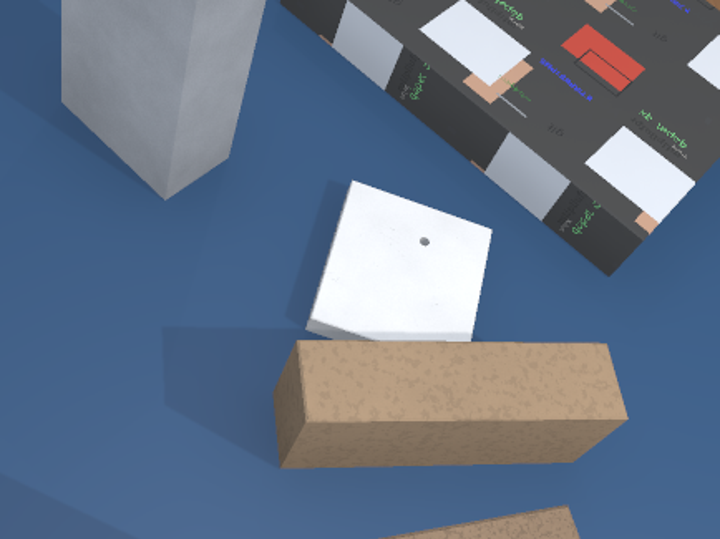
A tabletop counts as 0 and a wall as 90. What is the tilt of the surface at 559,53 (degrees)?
0

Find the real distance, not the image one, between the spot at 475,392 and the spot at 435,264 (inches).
3

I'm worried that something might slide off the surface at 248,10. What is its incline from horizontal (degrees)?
90

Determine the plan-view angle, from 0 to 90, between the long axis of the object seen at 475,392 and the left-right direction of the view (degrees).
8

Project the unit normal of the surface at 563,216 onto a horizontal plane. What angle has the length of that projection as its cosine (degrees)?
0

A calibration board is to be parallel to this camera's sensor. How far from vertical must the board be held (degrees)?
54

